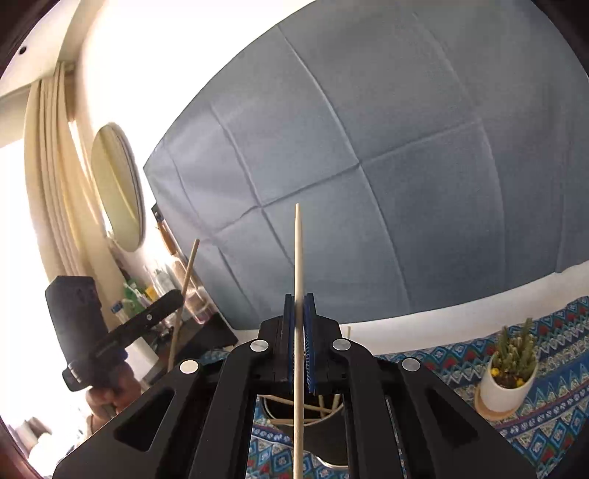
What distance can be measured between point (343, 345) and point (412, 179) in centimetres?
30.1

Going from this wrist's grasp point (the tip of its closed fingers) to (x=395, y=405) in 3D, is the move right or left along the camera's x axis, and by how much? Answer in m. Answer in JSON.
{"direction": "right", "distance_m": 0.034}

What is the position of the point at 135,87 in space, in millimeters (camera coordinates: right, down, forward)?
(-506, -504, 454)

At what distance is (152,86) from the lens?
427 mm

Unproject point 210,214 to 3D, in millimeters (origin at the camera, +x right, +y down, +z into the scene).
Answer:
(-203, -73, 521)

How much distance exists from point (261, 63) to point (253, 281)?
0.48m

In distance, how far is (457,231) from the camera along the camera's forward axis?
292 mm

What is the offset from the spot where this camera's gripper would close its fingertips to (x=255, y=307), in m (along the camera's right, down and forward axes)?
(-0.106, 0.134, 0.471)

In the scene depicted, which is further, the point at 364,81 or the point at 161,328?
the point at 161,328

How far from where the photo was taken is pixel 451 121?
0.23 m

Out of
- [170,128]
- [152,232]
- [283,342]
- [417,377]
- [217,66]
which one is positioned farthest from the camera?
[152,232]

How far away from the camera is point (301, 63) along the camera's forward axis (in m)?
0.28

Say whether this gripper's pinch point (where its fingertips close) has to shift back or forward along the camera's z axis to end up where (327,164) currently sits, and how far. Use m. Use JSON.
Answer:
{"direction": "forward", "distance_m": 0.217}

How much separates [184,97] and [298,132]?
0.31m

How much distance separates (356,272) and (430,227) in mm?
159

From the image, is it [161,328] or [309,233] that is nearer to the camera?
[309,233]

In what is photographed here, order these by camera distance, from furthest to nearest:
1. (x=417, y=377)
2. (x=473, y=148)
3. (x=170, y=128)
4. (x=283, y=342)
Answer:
1. (x=170, y=128)
2. (x=473, y=148)
3. (x=283, y=342)
4. (x=417, y=377)

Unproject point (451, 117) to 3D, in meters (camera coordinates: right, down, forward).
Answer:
(0.224, -0.181, 0.226)

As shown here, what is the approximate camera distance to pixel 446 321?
0.35 m

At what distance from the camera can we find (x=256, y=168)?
40.9 centimetres

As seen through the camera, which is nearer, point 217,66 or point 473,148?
point 473,148

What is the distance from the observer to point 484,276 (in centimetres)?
29.5

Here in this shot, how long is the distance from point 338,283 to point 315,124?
0.978ft

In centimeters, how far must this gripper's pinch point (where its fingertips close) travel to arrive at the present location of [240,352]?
5.9

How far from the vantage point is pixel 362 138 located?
30.5 centimetres

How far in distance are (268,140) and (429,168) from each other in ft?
0.90

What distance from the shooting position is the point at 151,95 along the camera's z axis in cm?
44.3
